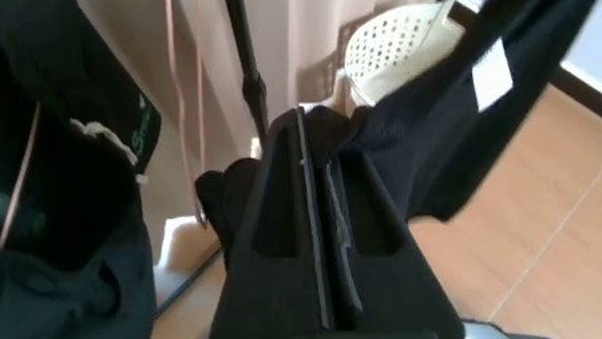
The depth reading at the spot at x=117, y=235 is 0.417 metres.
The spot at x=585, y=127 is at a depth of 1.446 metres.
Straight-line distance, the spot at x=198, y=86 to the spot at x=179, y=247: 0.620 metres.
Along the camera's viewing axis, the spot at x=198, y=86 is 0.849 metres out.
